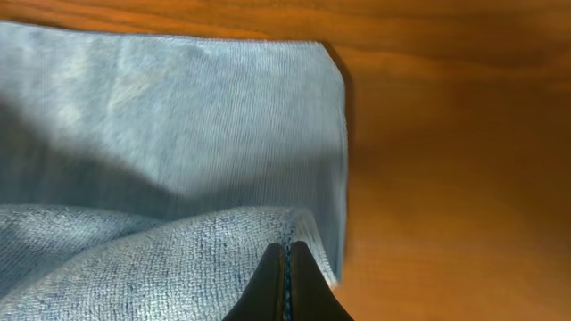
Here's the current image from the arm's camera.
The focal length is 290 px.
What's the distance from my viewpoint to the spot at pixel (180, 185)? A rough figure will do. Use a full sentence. The spot at pixel (180, 185) appears at a camera distance of 8 inches.
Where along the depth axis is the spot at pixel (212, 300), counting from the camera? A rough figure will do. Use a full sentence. The distance from the camera to the spot at pixel (212, 300) is 5 inches.
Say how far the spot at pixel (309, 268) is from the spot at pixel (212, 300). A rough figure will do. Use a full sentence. Between the spot at pixel (309, 268) and the spot at pixel (212, 300), the distance is 3 inches.
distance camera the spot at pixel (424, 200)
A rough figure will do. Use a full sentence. Measured from the camera, the spot at pixel (424, 200) is 7 inches away.
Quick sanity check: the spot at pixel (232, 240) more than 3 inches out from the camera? Yes
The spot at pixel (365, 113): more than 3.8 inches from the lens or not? Yes
